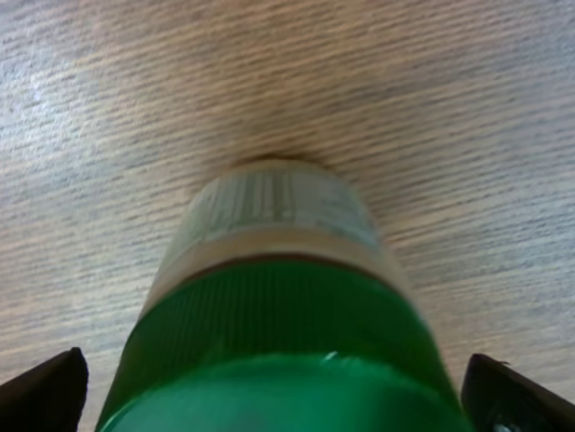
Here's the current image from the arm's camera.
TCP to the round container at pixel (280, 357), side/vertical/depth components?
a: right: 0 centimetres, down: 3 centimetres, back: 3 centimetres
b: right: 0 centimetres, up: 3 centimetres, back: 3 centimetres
b
